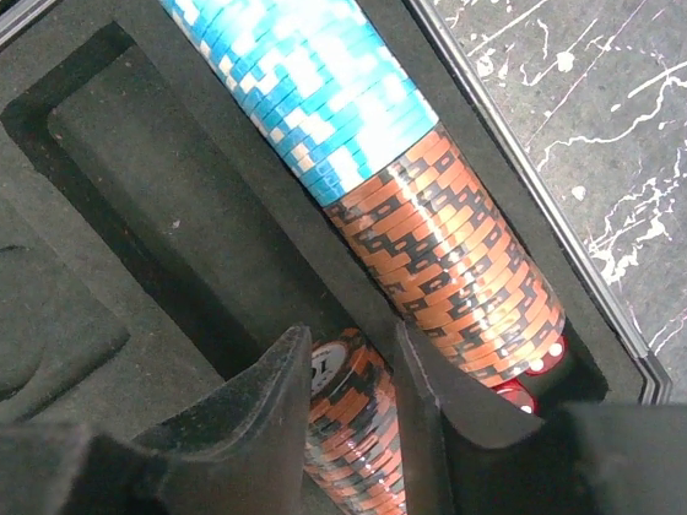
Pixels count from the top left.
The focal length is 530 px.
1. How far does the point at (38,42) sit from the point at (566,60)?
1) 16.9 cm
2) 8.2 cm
1) 16.9 cm
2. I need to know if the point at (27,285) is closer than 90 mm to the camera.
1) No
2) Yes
1) No
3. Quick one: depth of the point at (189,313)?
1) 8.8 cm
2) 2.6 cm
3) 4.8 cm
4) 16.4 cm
4) 16.4 cm
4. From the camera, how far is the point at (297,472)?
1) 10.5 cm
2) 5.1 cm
1) 10.5 cm
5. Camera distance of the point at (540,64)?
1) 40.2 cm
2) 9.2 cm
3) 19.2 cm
3) 19.2 cm
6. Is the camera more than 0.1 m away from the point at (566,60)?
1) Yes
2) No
1) Yes
